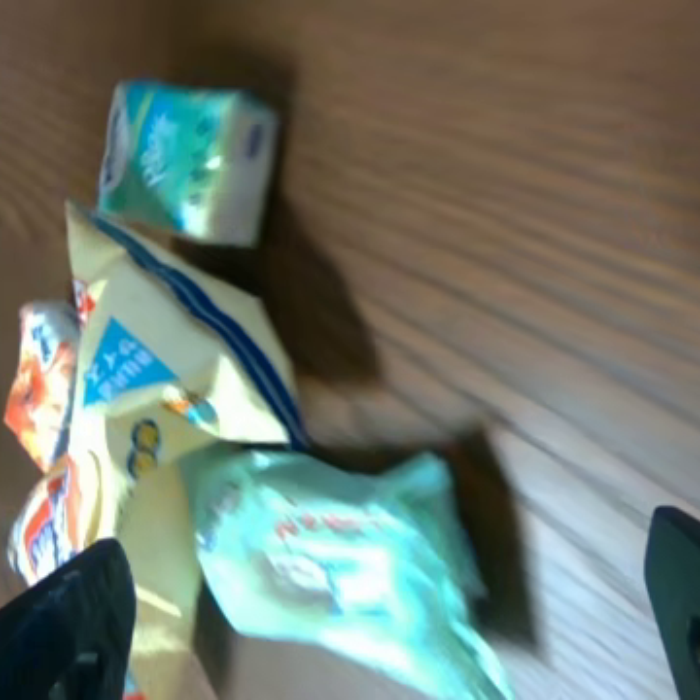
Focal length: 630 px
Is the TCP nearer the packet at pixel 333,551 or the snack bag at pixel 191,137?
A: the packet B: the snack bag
A
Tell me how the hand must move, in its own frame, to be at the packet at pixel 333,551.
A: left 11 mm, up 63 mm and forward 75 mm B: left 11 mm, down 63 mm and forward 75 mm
B
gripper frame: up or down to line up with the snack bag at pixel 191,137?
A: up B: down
A
